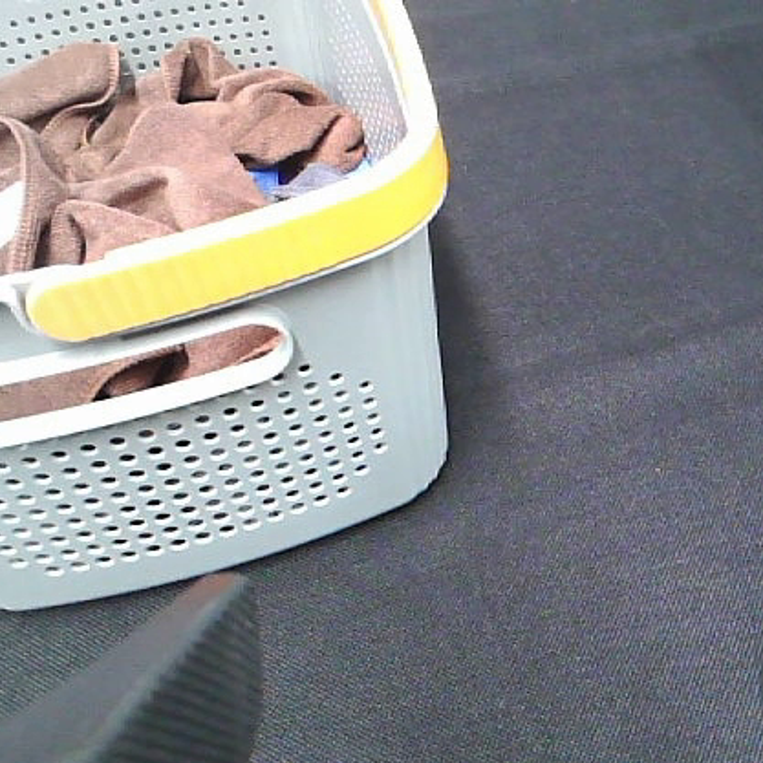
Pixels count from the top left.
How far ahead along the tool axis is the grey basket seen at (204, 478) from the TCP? 0.220 metres.
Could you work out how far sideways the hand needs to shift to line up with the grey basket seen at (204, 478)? 0.116 metres left.
